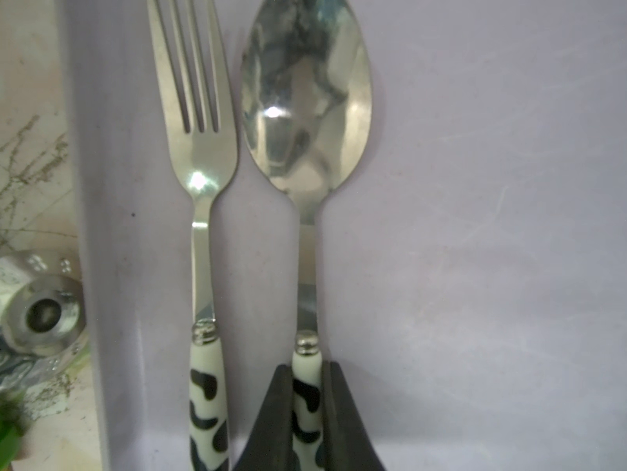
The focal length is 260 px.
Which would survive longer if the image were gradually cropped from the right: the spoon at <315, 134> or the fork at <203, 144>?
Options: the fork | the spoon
the fork
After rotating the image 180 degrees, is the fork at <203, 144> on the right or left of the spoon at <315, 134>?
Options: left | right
right
